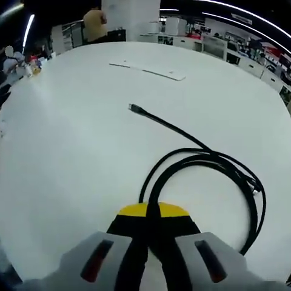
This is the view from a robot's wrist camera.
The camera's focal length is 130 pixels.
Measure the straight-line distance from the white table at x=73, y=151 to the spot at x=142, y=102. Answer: 0.150 metres.
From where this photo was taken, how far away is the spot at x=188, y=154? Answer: 0.165 metres.
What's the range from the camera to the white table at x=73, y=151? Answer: 0.171 metres.
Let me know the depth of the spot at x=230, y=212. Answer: 0.112 metres.
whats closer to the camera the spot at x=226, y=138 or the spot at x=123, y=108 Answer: The spot at x=226, y=138.
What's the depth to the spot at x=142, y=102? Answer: 0.235 metres.
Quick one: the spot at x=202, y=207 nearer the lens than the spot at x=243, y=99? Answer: Yes.
